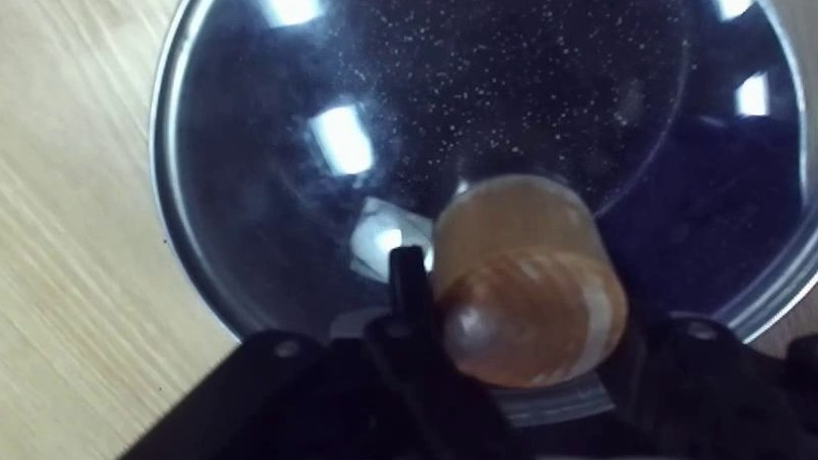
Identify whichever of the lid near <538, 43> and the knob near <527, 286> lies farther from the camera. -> The farther one is the lid.
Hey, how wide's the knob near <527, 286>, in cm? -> Somewhere near 3.5 centimetres.
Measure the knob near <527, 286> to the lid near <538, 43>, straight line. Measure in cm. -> The distance is about 6.5 centimetres.
